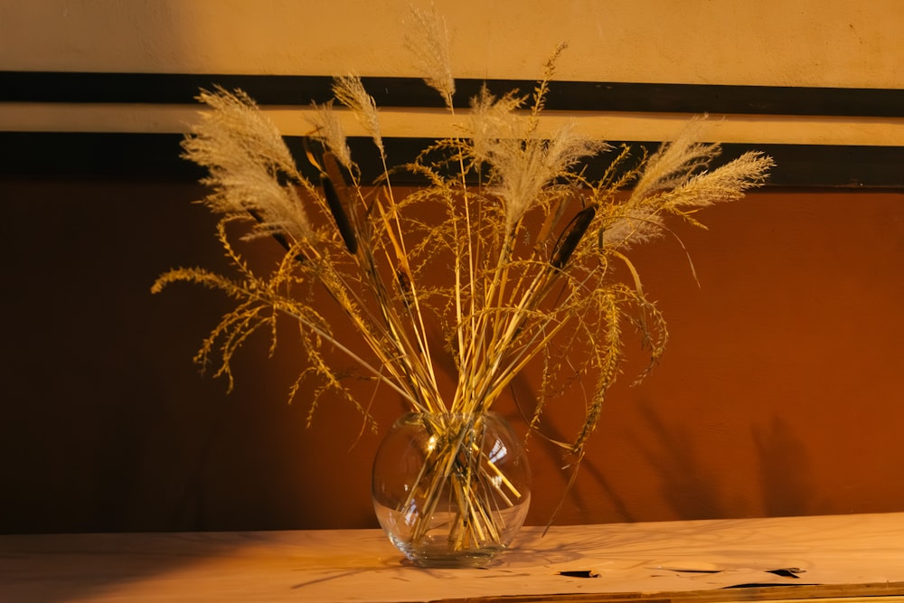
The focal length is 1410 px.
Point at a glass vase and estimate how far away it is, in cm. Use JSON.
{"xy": [450, 487], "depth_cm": 169.3}
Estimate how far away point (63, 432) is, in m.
2.005
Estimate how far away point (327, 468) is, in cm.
205.2
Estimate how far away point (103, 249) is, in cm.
202.2
